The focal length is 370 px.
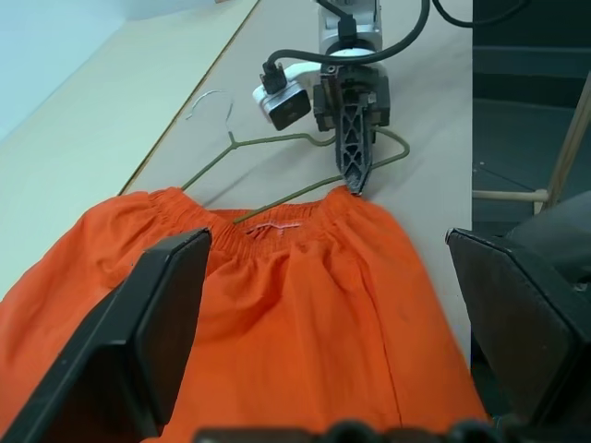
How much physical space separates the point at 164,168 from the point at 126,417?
1.419ft

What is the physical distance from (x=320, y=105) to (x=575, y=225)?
11.69 inches

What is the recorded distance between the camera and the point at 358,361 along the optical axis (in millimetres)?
233

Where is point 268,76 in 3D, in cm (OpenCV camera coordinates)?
(-2.3, -12.6, 32.1)

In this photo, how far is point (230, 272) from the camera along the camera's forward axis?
0.30 m

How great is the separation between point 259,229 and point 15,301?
10.23 inches

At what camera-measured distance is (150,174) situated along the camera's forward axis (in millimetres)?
465

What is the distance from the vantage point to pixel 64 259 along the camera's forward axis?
0.37 m

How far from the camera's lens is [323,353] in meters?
0.24

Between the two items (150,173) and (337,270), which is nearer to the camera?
(337,270)

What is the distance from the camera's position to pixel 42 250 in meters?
0.44

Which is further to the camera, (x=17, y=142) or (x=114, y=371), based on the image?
(x=17, y=142)

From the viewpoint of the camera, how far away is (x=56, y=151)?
1.918 ft

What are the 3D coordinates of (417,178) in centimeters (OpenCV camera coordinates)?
(11.1, -3.7, 32.7)

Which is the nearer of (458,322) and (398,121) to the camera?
(458,322)

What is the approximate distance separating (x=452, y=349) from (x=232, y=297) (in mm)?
163

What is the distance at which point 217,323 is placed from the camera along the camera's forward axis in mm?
282
